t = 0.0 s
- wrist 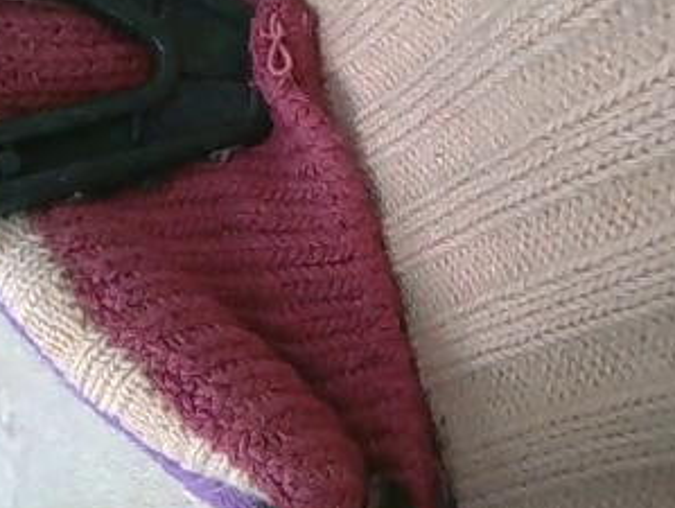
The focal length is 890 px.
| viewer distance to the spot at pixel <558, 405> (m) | 0.083 |
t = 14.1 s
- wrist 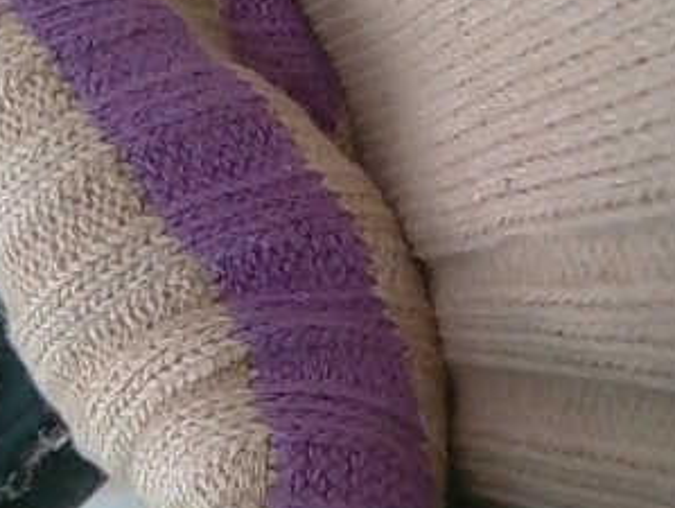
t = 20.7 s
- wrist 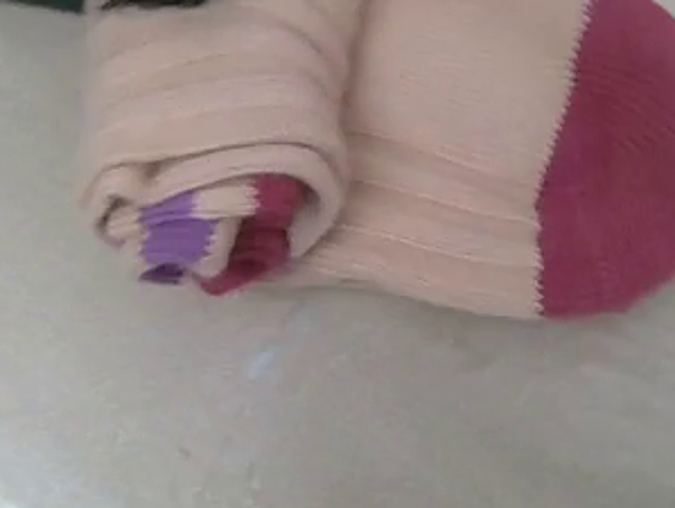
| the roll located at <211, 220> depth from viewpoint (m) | 0.155 |
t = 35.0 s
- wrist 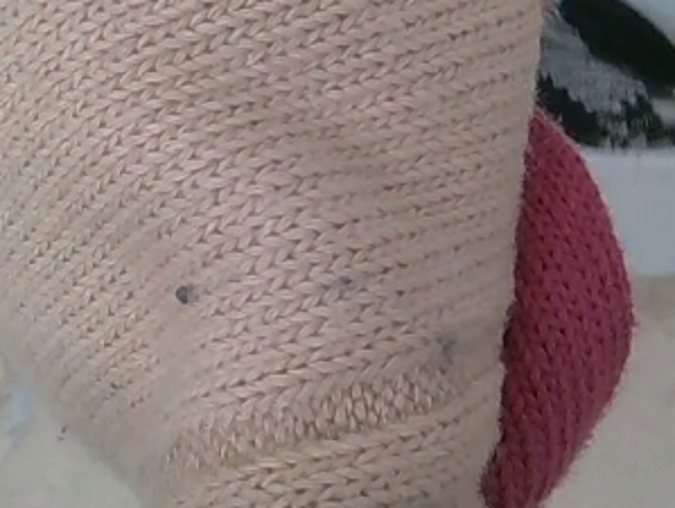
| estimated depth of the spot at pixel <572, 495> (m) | 0.292 |
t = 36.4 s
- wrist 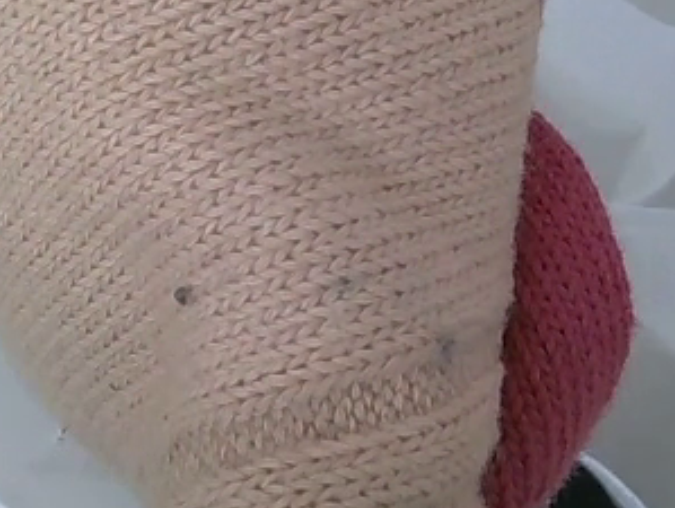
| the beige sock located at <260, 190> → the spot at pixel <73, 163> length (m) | 0.014 |
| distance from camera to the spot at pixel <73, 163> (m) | 0.064 |
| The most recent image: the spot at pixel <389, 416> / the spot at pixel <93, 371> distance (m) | 0.024 |
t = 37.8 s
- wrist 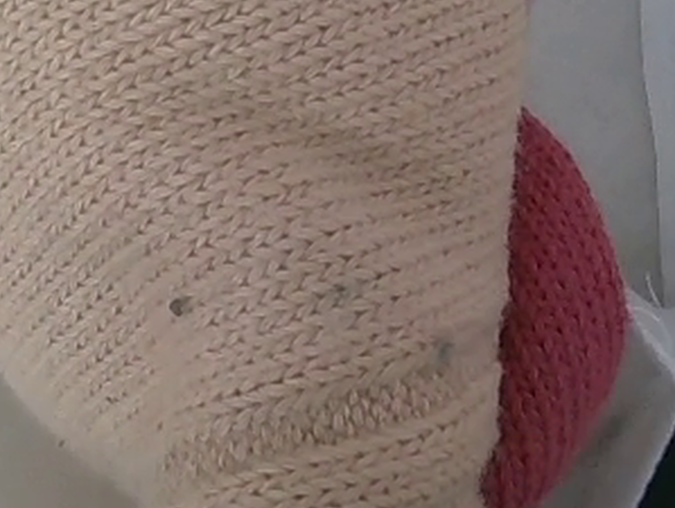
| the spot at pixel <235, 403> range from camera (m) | 0.063 |
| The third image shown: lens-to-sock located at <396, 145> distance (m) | 0.182 |
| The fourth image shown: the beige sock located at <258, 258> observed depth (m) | 0.062 |
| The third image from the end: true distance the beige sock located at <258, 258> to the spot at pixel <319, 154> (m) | 0.008 |
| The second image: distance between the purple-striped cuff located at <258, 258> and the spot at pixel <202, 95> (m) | 0.015 |
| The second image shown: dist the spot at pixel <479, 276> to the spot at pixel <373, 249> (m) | 0.010 |
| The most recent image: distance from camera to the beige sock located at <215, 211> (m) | 0.062 |
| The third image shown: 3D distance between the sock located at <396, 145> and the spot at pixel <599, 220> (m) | 0.043 |
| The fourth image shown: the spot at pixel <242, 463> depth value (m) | 0.062 |
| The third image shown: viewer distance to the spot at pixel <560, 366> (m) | 0.182 |
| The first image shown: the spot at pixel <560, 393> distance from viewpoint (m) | 0.082 |
